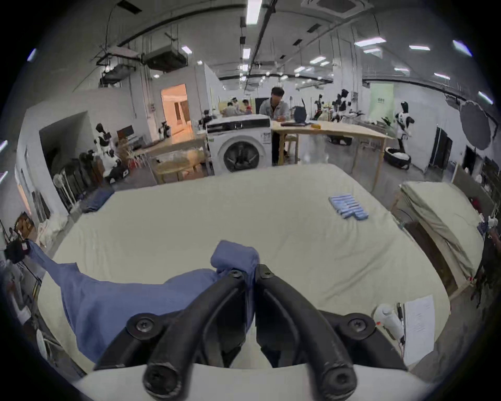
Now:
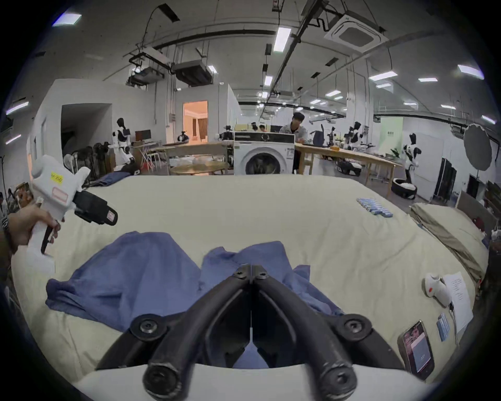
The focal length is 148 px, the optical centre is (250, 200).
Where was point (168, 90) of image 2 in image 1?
[143, 81]
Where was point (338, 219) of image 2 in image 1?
[298, 232]
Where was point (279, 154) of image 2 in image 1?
[255, 141]
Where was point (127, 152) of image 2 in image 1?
[112, 155]
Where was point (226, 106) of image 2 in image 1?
[205, 86]
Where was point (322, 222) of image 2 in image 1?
[280, 237]
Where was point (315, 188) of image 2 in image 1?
[286, 186]
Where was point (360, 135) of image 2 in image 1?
[348, 102]
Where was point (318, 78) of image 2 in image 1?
[300, 45]
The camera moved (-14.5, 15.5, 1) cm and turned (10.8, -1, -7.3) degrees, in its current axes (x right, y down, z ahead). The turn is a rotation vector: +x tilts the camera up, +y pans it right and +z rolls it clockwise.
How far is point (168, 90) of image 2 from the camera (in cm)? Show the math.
Match in image 1: (143, 81)
Lens distortion: too large to triangulate
Estimated depth ≈ 428.4 cm
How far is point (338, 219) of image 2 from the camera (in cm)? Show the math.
Match in image 1: (298, 232)
Lens distortion: too large to triangulate
Estimated depth ≈ 44.8 cm
